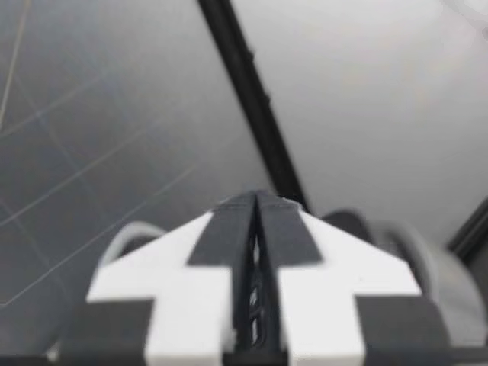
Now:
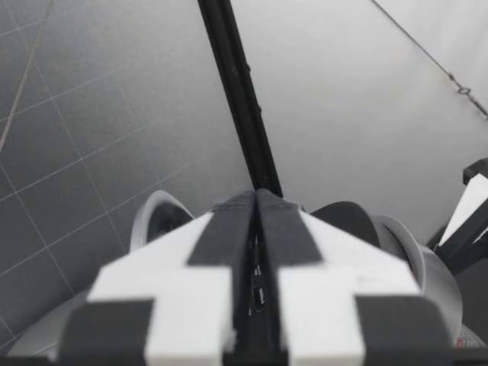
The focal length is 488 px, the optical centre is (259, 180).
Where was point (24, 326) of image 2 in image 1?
[38, 352]
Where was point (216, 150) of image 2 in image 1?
[226, 146]
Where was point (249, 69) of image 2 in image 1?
[254, 53]
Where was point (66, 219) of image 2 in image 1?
[69, 238]
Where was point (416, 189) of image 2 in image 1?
[456, 161]
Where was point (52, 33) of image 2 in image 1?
[28, 41]
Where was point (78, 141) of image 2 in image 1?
[72, 155]
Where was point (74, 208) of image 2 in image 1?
[76, 226]
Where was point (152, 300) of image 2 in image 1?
on the gripper
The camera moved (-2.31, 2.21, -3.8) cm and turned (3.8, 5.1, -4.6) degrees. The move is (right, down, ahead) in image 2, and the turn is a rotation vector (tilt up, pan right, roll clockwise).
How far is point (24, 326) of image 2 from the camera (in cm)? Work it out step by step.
Match in image 1: (38, 352)
Lens distortion: small
With the camera's turn undone = (38, 352) rotated by (-3.8, -5.1, 4.6) degrees = (-39, 377)
Shift in x = -39 - 24 = -63 px
Pixels from centre = -39 - 259 = -298 px
Depth = (focal length * move right - pixels from centre * move ahead) / shift = (488 * (-2.31) - (-298) * (-3.8)) / (-63) = (-1127.28 - 1132.4) / (-63) = -2259.68 / (-63) = 35.9 cm
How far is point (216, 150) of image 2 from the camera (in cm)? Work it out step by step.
Match in image 1: (226, 146)
Lens distortion: small
With the camera's turn undone = (226, 146) rotated by (-3.8, -5.1, 4.6) degrees = (184, 174)
Shift in x = 184 - 216 = -32 px
Pixels from centre = 184 - 259 = -75 px
Depth = (focal length * move right - pixels from centre * move ahead) / shift = (488 * (-2.31) - (-75) * (-3.8)) / (-32) = (-1127.28 - 285) / (-32) = -1412.28 / (-32) = 44.1 cm
